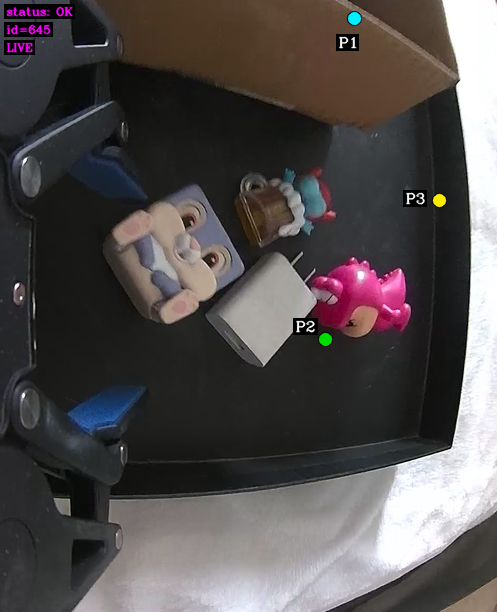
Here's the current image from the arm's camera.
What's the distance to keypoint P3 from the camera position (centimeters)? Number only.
27.6

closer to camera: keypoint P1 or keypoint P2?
keypoint P1

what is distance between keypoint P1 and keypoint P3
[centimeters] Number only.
19.4

